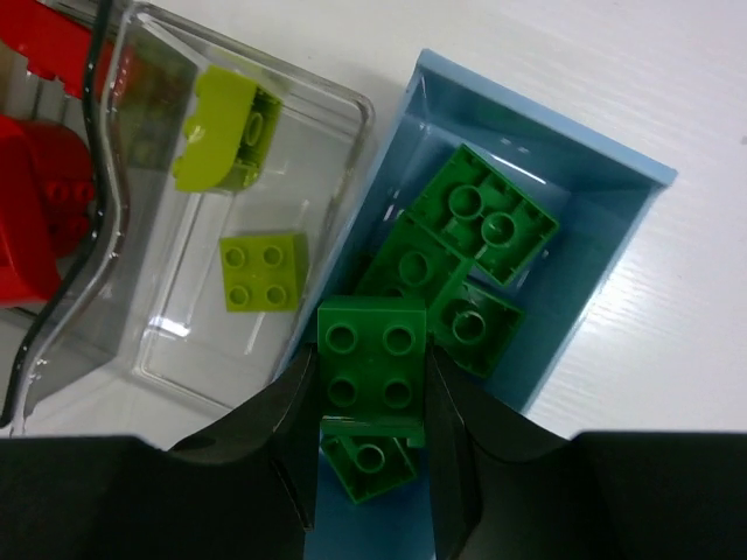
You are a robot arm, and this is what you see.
Right or left: which way to slide the gripper toward the green brick near (265, 267)? Tell me briefly.
Answer: Left, that's it.
How far is the light blue bin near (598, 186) in front of your fingers, counting only the direction they point? Tell me briefly.
Answer: Approximately 4.5 centimeters.
The light blue bin on the left side of the tool? True or false?
Answer: false
Give the depth of the green brick near (265, 267) relative to the camera. Tell me briefly.
Answer: Estimated at 18.9 centimeters.
